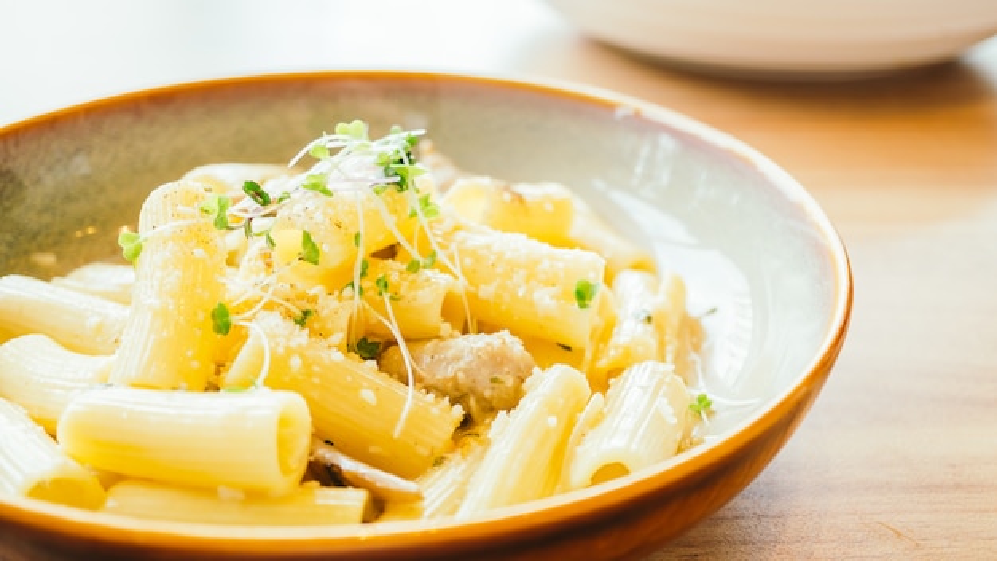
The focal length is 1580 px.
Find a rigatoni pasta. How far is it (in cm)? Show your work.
Location: (191, 435)
Edge pixels: (61, 426), (306, 445)
Size in pixels = sqrt((306 - 61)^2 + (445 - 426)^2) = 246 px
Physical size: about 4.4 cm
Depth = focal length * physical size / size in pixels = 1580 * 4.4 / 246 = 28.3 cm
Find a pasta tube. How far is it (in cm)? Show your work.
Location: (241, 506)
Edge pixels: (107, 499), (371, 509)
Size in pixels = sqrt((371 - 107)^2 + (509 - 499)^2) = 264 px
Physical size: about 4.6 cm
Depth = focal length * physical size / size in pixels = 1580 * 4.6 / 264 = 27.5 cm
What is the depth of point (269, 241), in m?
0.32
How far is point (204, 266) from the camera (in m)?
0.32
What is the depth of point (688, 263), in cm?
38.5
